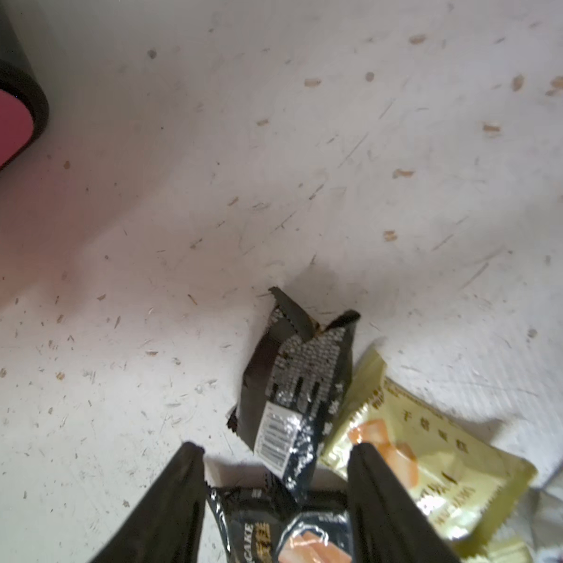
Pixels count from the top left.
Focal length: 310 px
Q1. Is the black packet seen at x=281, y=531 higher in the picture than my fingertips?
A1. No.

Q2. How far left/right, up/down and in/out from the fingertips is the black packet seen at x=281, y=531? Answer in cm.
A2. Right by 0.1 cm, down by 7.4 cm and forward by 1.8 cm.

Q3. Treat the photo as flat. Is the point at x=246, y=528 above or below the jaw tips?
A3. Below.

